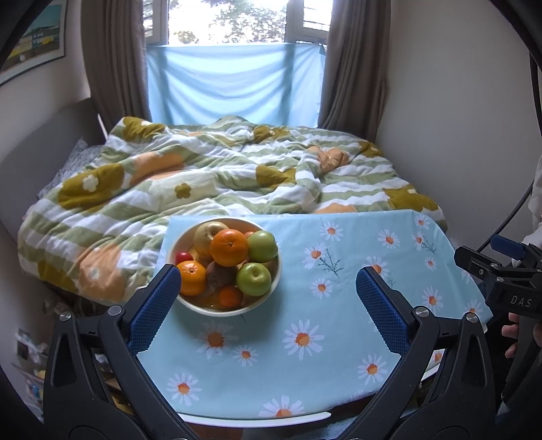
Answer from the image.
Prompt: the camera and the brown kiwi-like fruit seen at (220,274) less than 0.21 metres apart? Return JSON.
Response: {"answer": false}

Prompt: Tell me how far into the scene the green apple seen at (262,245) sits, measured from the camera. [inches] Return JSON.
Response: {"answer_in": 12.9}

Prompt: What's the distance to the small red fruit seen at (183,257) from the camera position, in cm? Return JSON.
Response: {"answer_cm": 33.6}

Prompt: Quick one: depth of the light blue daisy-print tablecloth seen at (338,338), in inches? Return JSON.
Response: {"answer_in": 10.7}

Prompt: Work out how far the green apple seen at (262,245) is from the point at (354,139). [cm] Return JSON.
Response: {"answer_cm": 120.0}

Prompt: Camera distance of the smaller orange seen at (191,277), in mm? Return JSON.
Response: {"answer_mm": 287}

